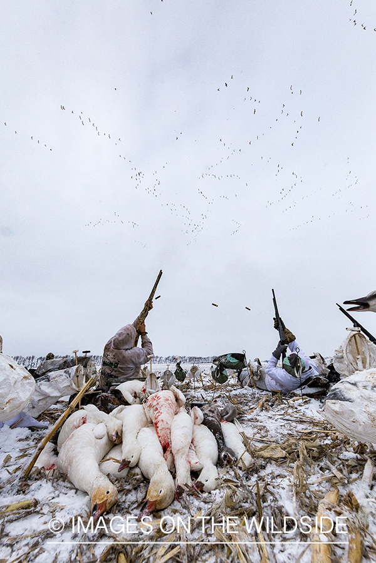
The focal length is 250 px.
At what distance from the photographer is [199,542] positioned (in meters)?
1.66

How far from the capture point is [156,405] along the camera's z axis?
3330 millimetres

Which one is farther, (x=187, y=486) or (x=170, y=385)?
(x=170, y=385)

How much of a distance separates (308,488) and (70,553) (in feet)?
6.10

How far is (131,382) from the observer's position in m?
4.40

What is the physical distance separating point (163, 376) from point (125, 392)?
9.65ft

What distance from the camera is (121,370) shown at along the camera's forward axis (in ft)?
20.3

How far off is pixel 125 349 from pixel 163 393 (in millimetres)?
2741

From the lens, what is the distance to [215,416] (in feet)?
11.3

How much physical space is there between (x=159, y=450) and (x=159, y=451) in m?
0.04

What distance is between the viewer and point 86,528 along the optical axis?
1.79 meters

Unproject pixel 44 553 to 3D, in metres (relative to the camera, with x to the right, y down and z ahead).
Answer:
(-0.92, 1.76, 1.58)

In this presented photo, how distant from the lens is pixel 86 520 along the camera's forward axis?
74.0 inches

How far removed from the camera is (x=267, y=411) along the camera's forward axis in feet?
15.9

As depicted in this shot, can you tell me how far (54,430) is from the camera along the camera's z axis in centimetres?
252

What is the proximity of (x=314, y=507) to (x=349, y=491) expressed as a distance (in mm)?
324

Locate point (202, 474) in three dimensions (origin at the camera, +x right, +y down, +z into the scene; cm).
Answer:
(14, 190, 242)

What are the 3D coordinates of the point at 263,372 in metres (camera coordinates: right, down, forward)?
(2.17, 2.62, 7.06)

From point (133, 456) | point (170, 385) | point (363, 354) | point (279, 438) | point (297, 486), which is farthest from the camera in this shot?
point (170, 385)

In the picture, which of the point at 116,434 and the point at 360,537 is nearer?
the point at 360,537

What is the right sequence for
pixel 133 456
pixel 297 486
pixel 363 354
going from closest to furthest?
pixel 297 486, pixel 133 456, pixel 363 354

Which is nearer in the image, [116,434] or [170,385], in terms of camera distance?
[116,434]

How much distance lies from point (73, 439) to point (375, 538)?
2.65m
